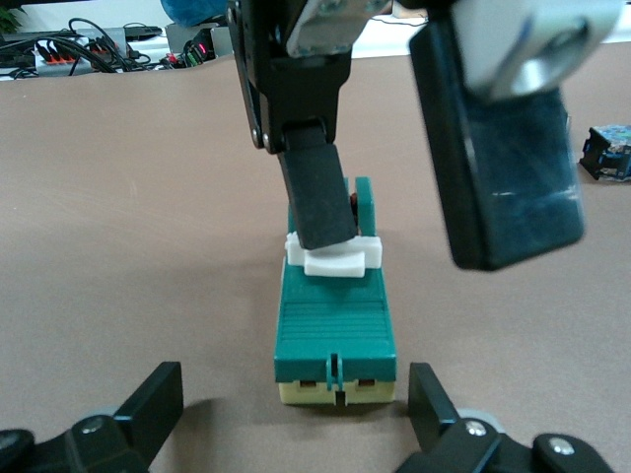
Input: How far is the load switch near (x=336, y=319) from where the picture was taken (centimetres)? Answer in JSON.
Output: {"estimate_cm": 14.5}
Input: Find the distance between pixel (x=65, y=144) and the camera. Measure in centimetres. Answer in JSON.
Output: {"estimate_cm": 39.2}
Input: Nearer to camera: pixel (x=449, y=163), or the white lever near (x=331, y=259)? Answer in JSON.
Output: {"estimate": "pixel (x=449, y=163)"}
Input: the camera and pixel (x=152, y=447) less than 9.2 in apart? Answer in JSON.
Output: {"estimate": true}
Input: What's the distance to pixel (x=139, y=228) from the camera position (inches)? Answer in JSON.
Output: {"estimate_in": 10.2}
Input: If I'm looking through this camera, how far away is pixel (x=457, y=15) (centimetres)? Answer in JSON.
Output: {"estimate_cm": 7.9}
